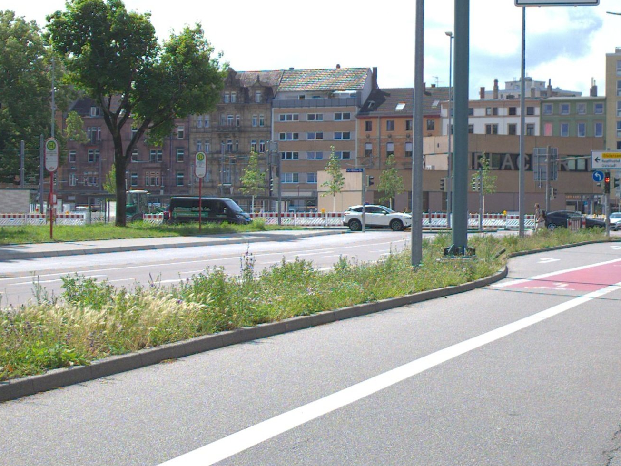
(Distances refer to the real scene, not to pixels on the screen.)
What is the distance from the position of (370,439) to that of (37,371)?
2950mm

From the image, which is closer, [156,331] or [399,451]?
[399,451]

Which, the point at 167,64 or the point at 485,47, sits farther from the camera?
the point at 167,64

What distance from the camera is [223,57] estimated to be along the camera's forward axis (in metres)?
76.9

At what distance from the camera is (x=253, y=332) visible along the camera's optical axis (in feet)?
51.7

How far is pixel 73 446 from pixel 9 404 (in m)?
1.58

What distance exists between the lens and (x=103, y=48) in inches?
2854

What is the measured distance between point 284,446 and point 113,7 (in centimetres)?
6565

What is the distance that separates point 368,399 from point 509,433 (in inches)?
64.5

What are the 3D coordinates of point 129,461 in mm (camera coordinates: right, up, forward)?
(-991, -1248, 8972)

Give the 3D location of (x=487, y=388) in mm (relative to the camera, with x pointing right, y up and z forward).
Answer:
(1372, -1199, 12657)

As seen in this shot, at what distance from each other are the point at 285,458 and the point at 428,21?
68.1 ft

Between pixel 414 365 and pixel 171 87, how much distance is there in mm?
61284

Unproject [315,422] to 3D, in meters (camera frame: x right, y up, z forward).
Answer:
(0.03, -1.21, 10.48)

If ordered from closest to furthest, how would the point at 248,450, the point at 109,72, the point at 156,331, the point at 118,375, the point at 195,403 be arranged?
the point at 248,450
the point at 195,403
the point at 118,375
the point at 156,331
the point at 109,72

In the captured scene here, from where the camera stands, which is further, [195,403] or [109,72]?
[109,72]

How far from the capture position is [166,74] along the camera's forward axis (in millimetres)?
74782

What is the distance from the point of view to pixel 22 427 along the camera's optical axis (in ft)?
32.4

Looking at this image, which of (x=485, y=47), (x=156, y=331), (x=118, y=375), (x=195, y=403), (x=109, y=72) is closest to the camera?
(x=195, y=403)

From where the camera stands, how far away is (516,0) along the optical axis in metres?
33.8

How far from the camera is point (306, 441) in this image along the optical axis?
9.79 metres

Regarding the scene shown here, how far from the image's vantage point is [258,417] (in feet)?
34.8

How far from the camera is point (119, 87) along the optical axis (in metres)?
75.2
